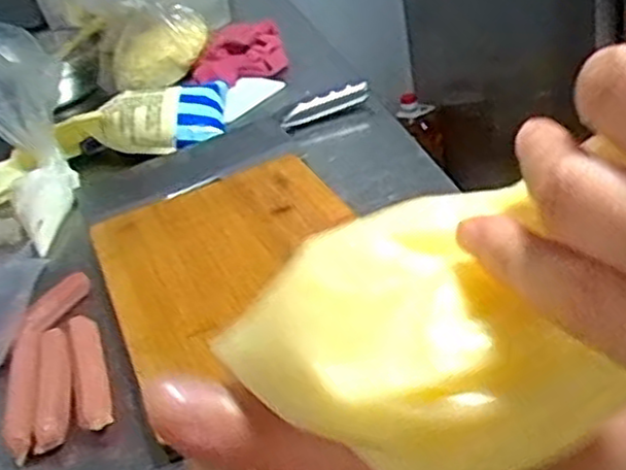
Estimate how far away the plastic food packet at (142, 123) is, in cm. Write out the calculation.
Endpoints: (55, 134), (224, 113)
Physical size ~ 19.7 cm
Apparent size = sqrt((224 - 55)**2 + (134 - 113)**2) = 170 px
Focal length ~ 780 px
Depth = focal length * physical size / apparent size = 780 * 19.7 / 170 = 90.4 cm
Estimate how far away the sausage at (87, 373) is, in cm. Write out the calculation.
Endpoints: (84, 316), (95, 431)
Physical size ~ 7.8 cm
Apparent size = sqrt((95 - 84)**2 + (431 - 316)**2) = 116 px
Depth = focal length * physical size / apparent size = 780 * 7.8 / 116 = 52.4 cm
